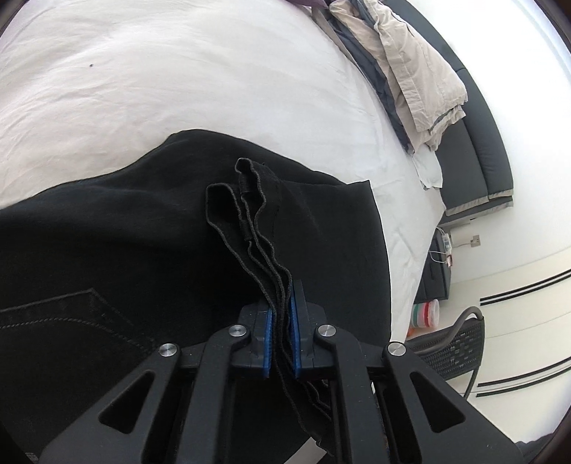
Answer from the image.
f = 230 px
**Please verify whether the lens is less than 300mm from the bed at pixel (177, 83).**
yes

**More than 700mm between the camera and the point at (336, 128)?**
no

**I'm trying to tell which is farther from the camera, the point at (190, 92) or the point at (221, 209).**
point at (190, 92)

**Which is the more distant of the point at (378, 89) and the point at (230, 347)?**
point at (378, 89)

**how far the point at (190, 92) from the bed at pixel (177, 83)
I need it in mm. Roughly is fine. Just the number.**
16

